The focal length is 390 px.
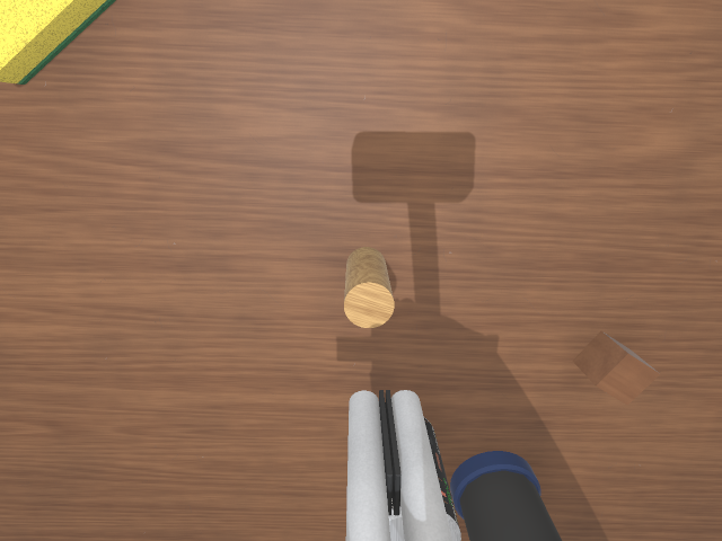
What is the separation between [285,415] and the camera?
0.383 metres

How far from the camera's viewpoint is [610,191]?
310 millimetres

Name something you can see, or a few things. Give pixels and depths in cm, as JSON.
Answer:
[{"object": "cylinder", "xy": [368, 289], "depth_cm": 25.2}]

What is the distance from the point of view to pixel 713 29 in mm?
272

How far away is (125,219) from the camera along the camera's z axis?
313 mm

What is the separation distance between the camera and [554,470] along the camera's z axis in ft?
1.355

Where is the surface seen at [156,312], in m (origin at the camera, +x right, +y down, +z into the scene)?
(-0.180, 0.037, 0.343)

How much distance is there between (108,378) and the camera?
366 millimetres

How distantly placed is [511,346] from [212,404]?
0.951 feet

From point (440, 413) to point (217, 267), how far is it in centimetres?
25.3

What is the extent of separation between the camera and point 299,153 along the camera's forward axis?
297 mm

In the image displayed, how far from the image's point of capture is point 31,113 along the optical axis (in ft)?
0.935

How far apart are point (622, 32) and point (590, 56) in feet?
0.080

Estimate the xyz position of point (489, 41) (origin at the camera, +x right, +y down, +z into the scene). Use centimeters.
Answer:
(9.0, -16.1, 27.3)

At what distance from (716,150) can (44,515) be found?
2.396 ft

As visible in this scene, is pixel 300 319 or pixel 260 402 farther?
pixel 260 402

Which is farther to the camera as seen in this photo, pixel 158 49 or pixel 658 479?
pixel 658 479

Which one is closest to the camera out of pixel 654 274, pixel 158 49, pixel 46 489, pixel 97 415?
pixel 158 49
